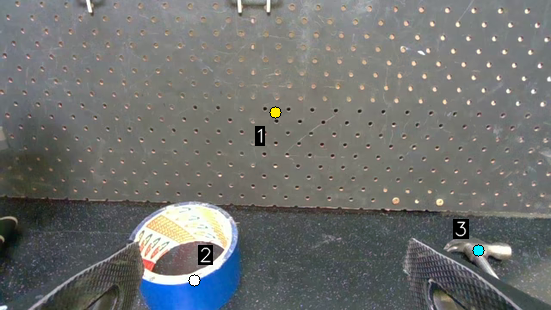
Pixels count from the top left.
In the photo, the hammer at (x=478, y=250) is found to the right of the gripper.
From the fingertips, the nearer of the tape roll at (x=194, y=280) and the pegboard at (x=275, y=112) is the tape roll.
